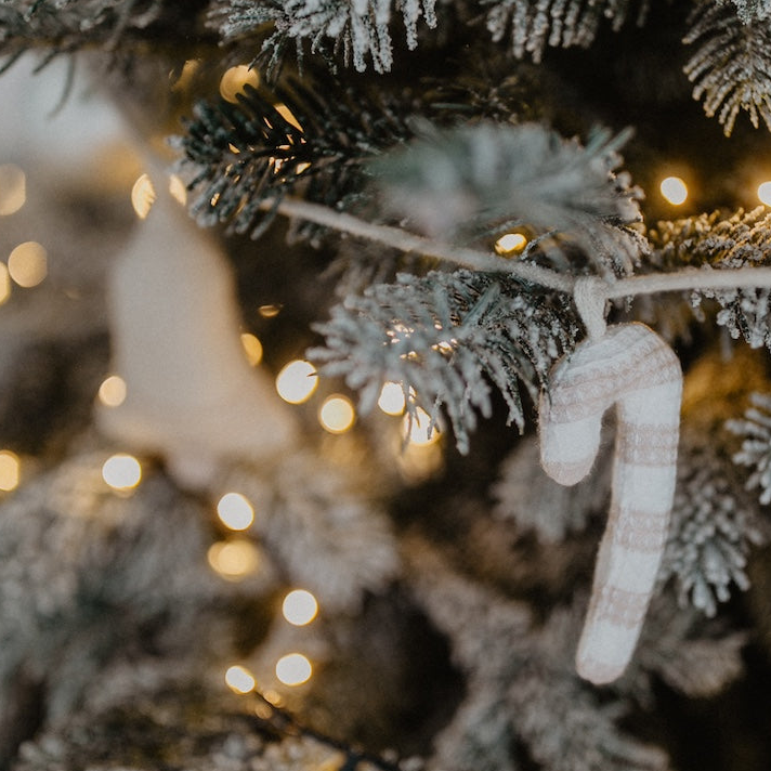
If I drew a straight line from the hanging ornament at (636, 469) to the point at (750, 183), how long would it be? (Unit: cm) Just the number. 11.7
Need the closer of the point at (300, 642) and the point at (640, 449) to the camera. point at (640, 449)
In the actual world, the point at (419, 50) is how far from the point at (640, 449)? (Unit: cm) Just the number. 14.9
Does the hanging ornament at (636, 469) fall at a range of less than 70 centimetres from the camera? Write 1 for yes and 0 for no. 1
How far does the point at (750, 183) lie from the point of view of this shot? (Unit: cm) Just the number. 38.8
